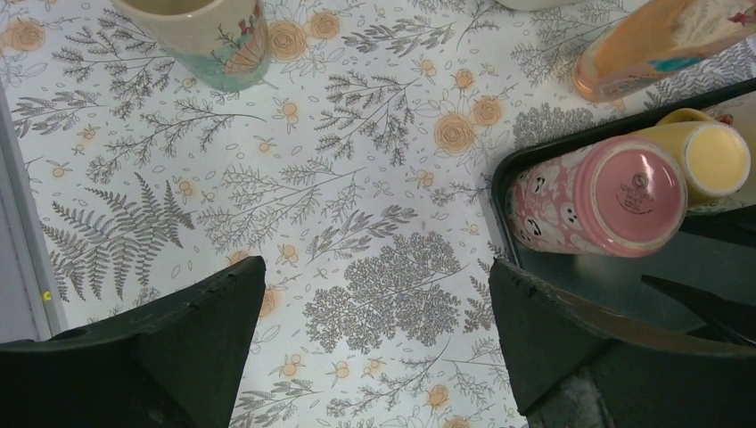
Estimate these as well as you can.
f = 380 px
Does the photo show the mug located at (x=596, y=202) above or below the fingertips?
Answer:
above
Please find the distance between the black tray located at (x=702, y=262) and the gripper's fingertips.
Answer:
approximately 41.6 cm
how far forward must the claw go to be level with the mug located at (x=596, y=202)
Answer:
approximately 9.2 cm
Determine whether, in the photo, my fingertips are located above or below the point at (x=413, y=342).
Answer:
above
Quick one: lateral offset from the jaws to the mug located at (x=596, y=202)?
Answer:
14.9 cm to the right
